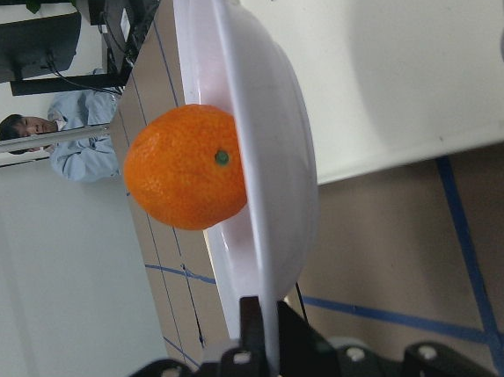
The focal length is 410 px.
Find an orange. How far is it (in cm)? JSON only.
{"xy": [182, 170], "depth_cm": 14.8}
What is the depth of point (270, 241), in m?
0.12
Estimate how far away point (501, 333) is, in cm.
25.5
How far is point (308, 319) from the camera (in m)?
0.47
